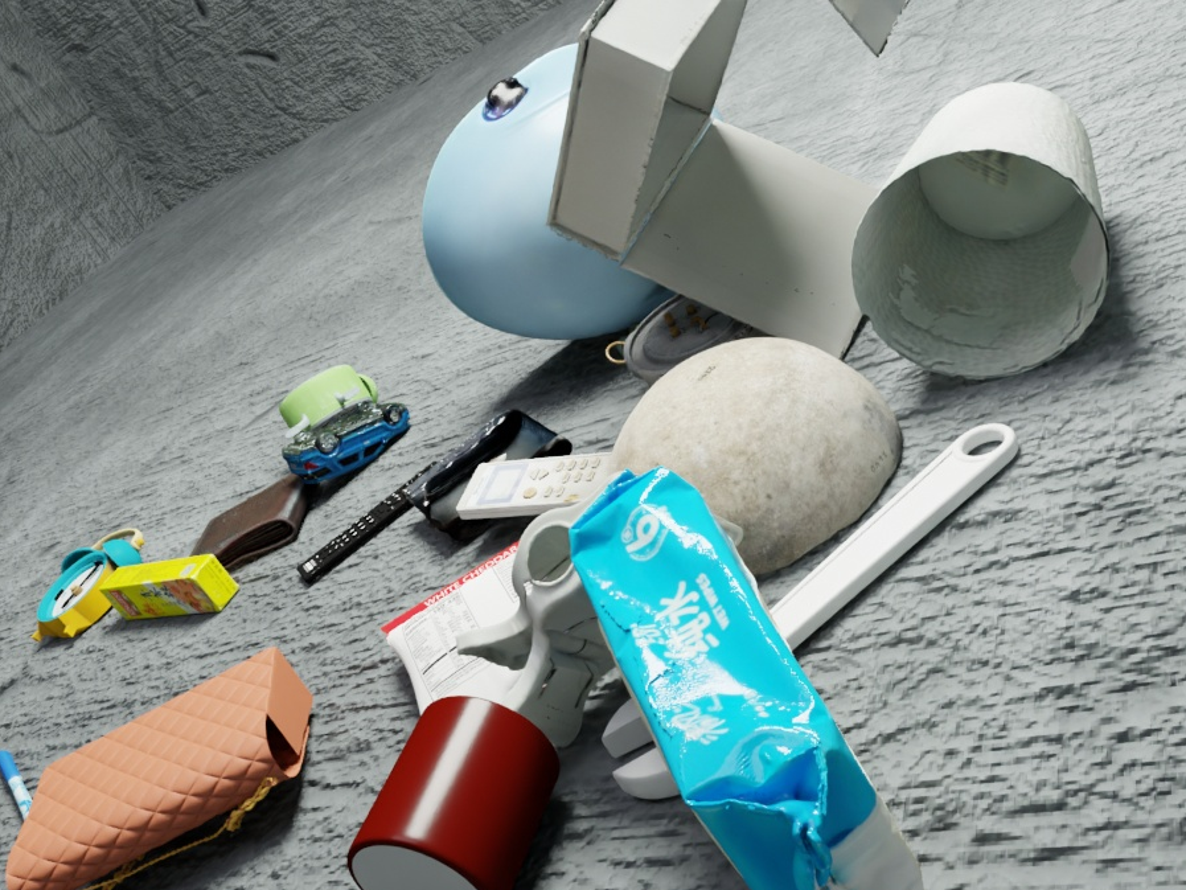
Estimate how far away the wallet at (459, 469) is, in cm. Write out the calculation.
Endpoints: (429, 523), (538, 421)
Real size: about 11.0 cm
Size in pixels = sqrt((538 - 429)^2 + (523 - 421)^2) = 149 px
Focal length: about 1210 px
Distance = focal length * real size / size in pixels = 1210 * 11.0 / 149 = 89.3 cm
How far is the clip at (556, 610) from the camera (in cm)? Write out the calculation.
Endpoints: (634, 472), (494, 702)
Real size: about 13.4 cm
Size in pixels = sqrt((634 - 494)^2 + (702 - 472)^2) = 269 px
Distance = focal length * real size / size in pixels = 1210 * 13.4 / 269 = 60.3 cm
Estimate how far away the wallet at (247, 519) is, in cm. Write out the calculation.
Endpoints: (193, 554), (308, 487)
Real size: about 11.7 cm
Size in pixels = sqrt((308 - 193)^2 + (554 - 487)^2) = 133 px
Distance = focal length * real size / size in pixels = 1210 * 11.7 / 133 = 106.4 cm
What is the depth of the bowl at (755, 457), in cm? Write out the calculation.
Endpoints: (669, 370), (862, 515)
Real size: about 13.9 cm
Size in pixels = sqrt((862 - 669)^2 + (515 - 370)^2) = 241 px
Distance = focal length * real size / size in pixels = 1210 * 13.9 / 241 = 69.8 cm
